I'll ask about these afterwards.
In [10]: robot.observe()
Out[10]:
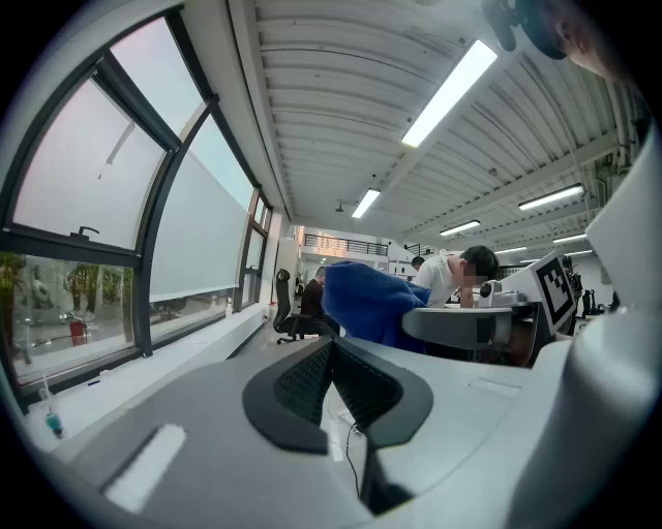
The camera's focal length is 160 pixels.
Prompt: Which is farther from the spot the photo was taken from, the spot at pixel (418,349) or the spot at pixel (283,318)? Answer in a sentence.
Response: Of the spot at pixel (418,349) and the spot at pixel (283,318), the more distant from the viewpoint is the spot at pixel (283,318).

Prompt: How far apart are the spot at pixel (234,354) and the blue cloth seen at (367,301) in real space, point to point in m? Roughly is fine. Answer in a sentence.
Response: The Euclidean distance from the spot at pixel (234,354) to the blue cloth seen at (367,301) measures 2.1 m.

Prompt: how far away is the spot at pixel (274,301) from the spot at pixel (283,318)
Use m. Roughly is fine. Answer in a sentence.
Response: The straight-line distance between the spot at pixel (283,318) and the spot at pixel (274,301) is 1.3 m.

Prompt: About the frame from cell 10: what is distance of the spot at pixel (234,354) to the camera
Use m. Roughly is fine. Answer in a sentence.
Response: The scene depth at the spot at pixel (234,354) is 1.5 m.

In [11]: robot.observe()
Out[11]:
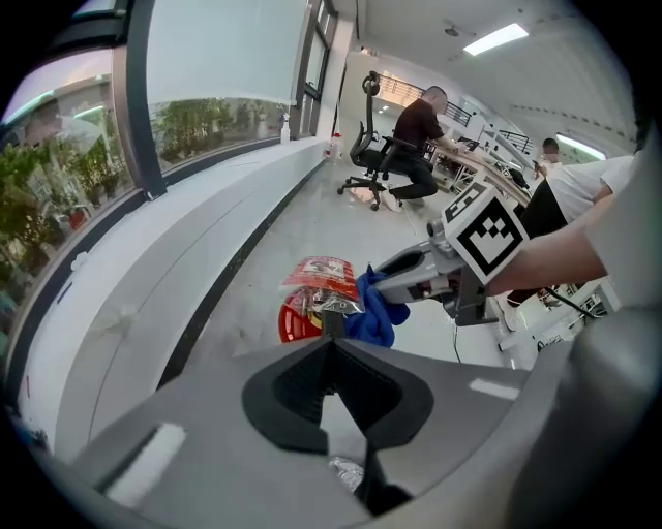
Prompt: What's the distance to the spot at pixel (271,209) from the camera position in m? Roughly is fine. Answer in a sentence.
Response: From the viewpoint of this photo, the spot at pixel (271,209) is 0.9 m away.

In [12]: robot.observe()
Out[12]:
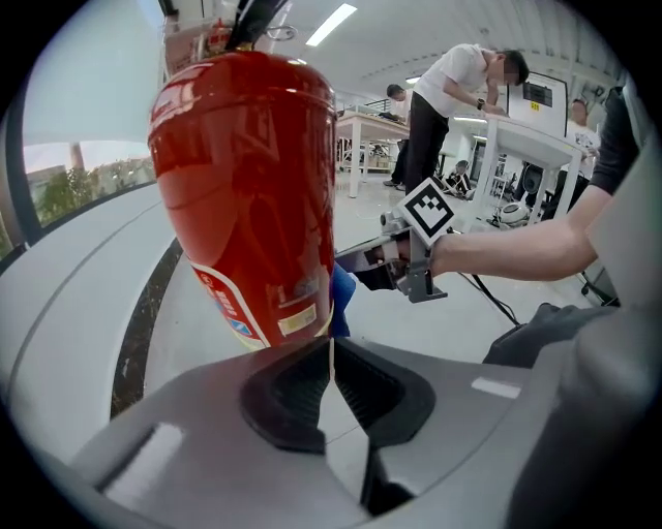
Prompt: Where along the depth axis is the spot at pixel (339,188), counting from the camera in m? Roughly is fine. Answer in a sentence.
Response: The spot at pixel (339,188) lies at roughly 1.8 m from the camera.

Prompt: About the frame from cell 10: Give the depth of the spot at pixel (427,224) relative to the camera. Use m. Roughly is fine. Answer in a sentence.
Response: Along the camera's viewing axis, the spot at pixel (427,224) is 3.8 m out.

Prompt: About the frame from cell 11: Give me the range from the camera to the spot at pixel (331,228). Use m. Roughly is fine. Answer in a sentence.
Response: The distance between the lens and the spot at pixel (331,228) is 1.1 m.

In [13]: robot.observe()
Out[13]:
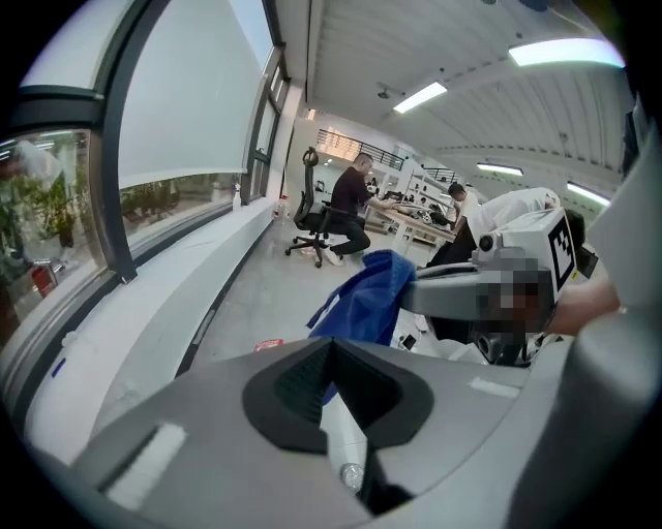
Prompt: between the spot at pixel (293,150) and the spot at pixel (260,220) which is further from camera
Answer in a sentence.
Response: In terms of distance to the camera, between the spot at pixel (293,150) and the spot at pixel (260,220) the larger belongs to the spot at pixel (293,150).

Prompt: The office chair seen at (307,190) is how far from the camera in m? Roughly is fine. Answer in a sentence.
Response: The distance between the lens and the office chair seen at (307,190) is 1.5 m.

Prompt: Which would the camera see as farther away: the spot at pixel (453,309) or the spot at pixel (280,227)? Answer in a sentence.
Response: For the spot at pixel (453,309) versus the spot at pixel (280,227), the deeper object is the spot at pixel (280,227).

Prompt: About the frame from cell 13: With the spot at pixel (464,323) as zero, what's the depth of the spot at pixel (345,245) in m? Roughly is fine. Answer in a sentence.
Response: From the viewpoint, the spot at pixel (345,245) is farther than the spot at pixel (464,323) by approximately 1.6 m.

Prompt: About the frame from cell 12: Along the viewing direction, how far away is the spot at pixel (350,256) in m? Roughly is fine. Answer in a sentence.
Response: The scene depth at the spot at pixel (350,256) is 0.2 m.

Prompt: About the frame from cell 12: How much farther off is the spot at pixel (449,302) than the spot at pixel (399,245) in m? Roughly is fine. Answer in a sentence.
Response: Seen from the camera, the spot at pixel (449,302) lies further off than the spot at pixel (399,245) by about 0.2 m.

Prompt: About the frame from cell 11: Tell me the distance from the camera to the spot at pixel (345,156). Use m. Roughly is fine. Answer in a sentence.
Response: The picture puts the spot at pixel (345,156) at a depth of 2.2 m.

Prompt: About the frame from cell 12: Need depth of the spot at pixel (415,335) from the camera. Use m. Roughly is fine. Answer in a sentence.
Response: The distance from the camera to the spot at pixel (415,335) is 0.3 m.

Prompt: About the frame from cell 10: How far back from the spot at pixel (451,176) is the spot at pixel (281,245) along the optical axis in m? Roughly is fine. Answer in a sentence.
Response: The spot at pixel (281,245) is more remote from the camera than the spot at pixel (451,176) by 1.4 m.

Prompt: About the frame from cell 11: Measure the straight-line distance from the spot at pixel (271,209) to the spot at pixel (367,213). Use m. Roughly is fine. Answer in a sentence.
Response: The estimated distance from the spot at pixel (367,213) to the spot at pixel (271,209) is 0.8 m.

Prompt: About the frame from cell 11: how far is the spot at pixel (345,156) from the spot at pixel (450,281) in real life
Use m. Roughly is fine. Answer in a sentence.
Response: Measured point to point, the spot at pixel (450,281) and the spot at pixel (345,156) are 2.7 m apart.

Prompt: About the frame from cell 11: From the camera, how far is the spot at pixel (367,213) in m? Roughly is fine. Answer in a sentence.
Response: Along the camera's viewing axis, the spot at pixel (367,213) is 1.3 m out.

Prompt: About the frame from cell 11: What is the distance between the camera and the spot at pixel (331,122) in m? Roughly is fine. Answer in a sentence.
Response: Relative to the camera, the spot at pixel (331,122) sits at a depth of 2.0 m.

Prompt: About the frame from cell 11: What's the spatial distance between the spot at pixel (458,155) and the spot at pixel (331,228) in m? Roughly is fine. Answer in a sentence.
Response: Taking depth into account, the spot at pixel (458,155) and the spot at pixel (331,228) are 1.4 m apart.

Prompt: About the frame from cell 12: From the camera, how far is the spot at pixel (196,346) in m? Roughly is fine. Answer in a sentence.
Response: Looking through the camera, the spot at pixel (196,346) is about 0.3 m away.

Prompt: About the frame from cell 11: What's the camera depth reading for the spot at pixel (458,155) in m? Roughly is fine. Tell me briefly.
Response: The spot at pixel (458,155) sits 1.0 m from the camera.

